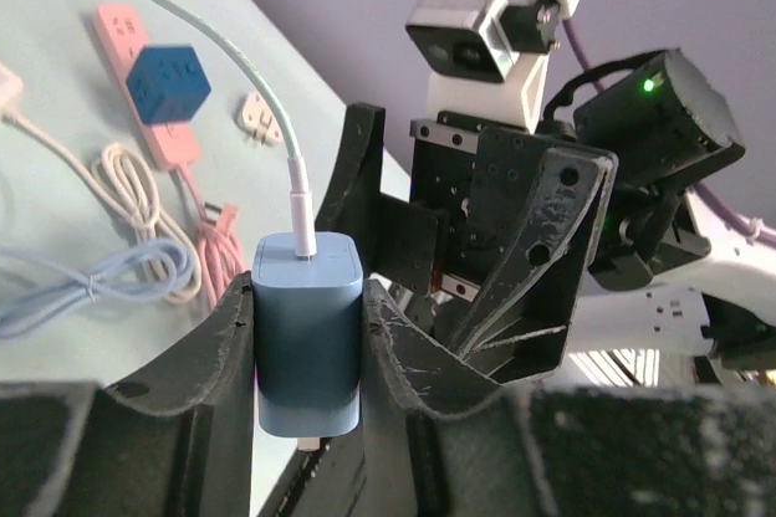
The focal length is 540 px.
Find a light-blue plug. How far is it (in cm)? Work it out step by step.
Position in the image: (307, 290)
Edges: (307, 260), (307, 436)
Span in pixels = 436 − 260 = 176 px
True span ≈ 4.4 cm
Distance = focal length × true span ÷ span in pixels = 540 × 4.4 ÷ 176 = 13.5 cm
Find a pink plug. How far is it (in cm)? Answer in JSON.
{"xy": [172, 144], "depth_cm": 57.8}
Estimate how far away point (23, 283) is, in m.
0.466
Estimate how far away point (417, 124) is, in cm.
27.7
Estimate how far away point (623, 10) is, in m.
0.628
